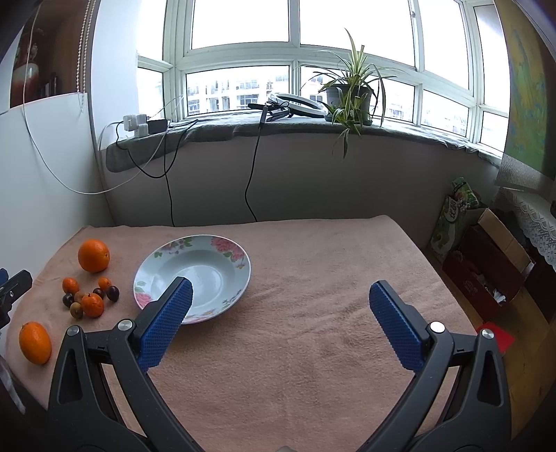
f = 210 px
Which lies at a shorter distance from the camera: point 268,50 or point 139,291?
It looks like point 139,291 is nearer.
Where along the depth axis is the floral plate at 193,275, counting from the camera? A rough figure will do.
I'd estimate 0.31m.
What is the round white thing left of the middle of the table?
It is a large plate or shallow bowl with a floral rim.
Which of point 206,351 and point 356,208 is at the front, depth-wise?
Point 206,351, by the look of it.
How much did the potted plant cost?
Can't tell from the photo.
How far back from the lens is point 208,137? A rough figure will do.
Point 208,137 sits about 0.49m away.
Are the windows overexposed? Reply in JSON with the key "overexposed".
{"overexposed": true}
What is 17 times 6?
17 times 6 is 102.
